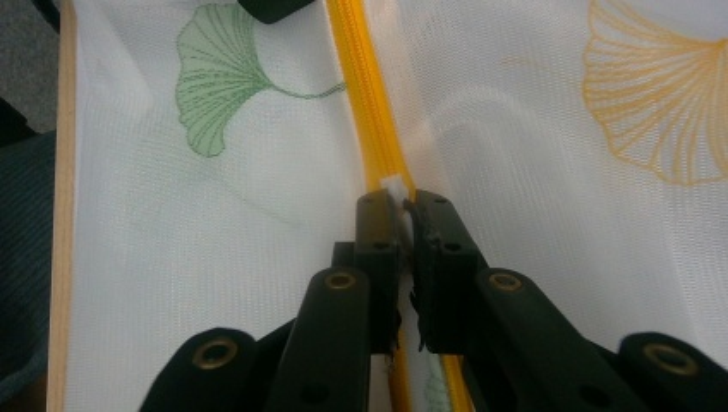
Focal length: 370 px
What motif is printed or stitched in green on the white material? A ginkgo leaf with fine lines
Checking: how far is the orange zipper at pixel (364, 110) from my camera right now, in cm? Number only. 10.8
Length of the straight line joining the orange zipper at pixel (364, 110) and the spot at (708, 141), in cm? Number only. 11.7
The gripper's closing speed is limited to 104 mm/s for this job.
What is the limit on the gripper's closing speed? 104 mm/s
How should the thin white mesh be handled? Gently, without snagging or tearing it
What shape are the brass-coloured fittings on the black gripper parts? Round, like small rings
